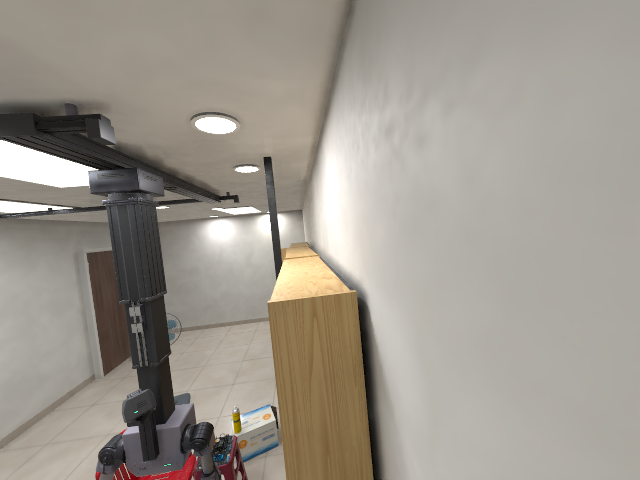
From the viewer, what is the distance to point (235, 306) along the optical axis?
5.589 metres

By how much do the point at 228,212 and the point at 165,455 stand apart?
379.5cm

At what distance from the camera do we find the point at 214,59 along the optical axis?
0.649 metres

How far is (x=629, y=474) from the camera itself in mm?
129

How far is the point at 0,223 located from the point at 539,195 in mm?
4667

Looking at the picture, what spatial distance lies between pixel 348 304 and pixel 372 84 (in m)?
0.498

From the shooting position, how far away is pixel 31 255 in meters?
3.107

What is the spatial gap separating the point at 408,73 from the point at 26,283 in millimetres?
4684

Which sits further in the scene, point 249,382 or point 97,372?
point 97,372

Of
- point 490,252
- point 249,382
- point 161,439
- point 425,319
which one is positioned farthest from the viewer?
point 249,382

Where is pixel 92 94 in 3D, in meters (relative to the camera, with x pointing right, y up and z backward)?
(-0.696, 0.445, -0.746)

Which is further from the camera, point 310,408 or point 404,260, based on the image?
point 310,408

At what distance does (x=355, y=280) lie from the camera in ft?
2.449

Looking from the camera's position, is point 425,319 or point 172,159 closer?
point 425,319

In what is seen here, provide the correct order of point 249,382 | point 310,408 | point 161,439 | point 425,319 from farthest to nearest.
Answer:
1. point 249,382
2. point 161,439
3. point 310,408
4. point 425,319

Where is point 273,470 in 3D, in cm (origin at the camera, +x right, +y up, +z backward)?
(-39.9, -197.6, -209.0)

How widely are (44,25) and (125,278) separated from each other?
1029mm

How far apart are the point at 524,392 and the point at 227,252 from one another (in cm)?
579.6

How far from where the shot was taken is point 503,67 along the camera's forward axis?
7.03 inches

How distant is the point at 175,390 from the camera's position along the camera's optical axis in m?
3.349

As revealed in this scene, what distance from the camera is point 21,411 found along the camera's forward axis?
2.835 metres

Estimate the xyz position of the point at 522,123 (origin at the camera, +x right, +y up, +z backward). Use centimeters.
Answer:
(14.0, 8.0, -16.8)

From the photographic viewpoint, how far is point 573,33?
13.4 centimetres
